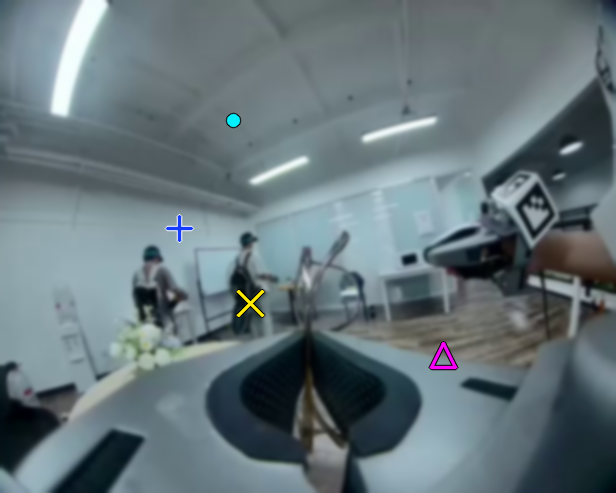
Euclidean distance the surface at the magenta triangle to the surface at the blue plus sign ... 4.1 meters.
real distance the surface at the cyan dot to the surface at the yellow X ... 2.9 meters.
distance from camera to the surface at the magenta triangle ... 1.3 meters.
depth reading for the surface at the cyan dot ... 2.4 meters.
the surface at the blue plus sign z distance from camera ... 2.7 meters.
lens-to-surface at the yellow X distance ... 2.2 meters.
